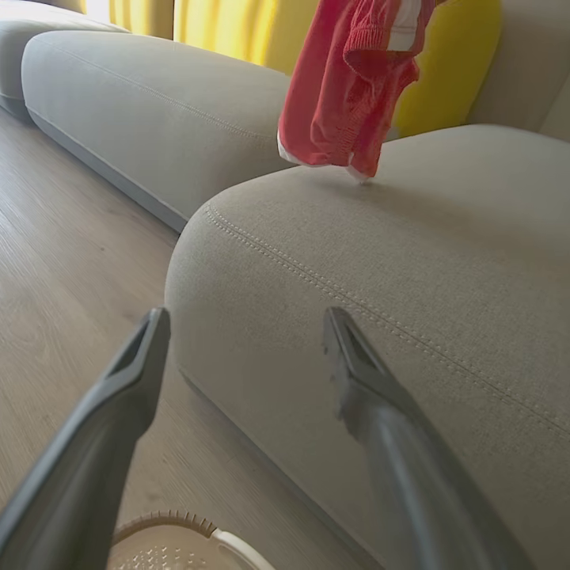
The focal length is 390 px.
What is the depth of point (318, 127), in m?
0.399
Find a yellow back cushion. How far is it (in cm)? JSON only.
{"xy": [457, 63], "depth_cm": 100.6}
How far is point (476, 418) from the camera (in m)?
0.288
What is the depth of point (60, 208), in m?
1.046
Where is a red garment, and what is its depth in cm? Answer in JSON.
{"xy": [343, 87], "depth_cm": 37.5}
